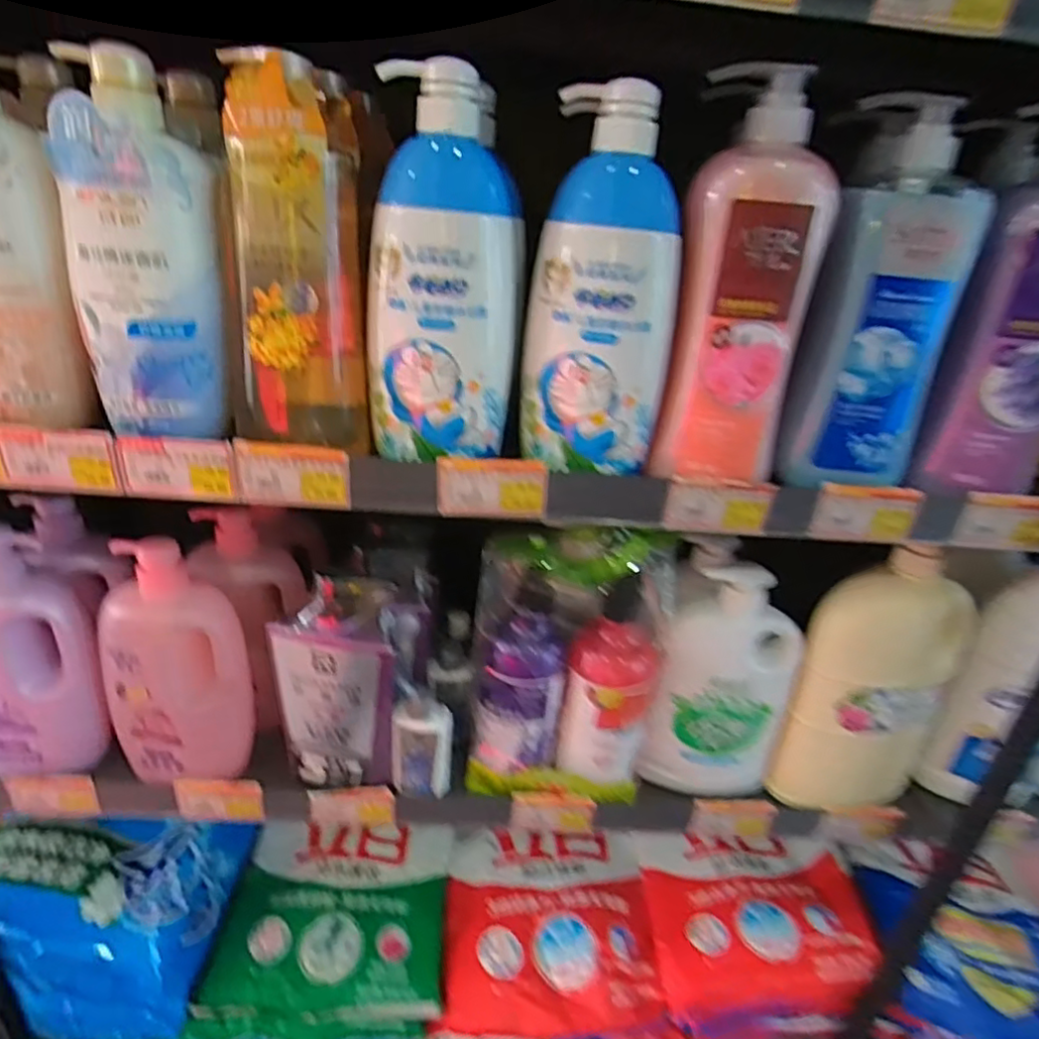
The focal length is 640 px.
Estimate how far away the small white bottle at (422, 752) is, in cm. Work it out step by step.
Endpoints: (418, 692), (418, 796)
Real size ≈ 9.2 cm
Apparent size = 796 − 692 = 104 px
Distance = focal length × real size ÷ apparent size = 640 × 9.2 ÷ 104 = 56.6 cm
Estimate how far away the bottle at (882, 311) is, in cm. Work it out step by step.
Endpoints: (940, 94), (847, 484)
Real size ≈ 27.2 cm
Apparent size = √((940 − 847)² + (484 − 94)²) = 401 px
Distance = focal length × real size ÷ apparent size = 640 × 27.2 ÷ 401 = 43.4 cm
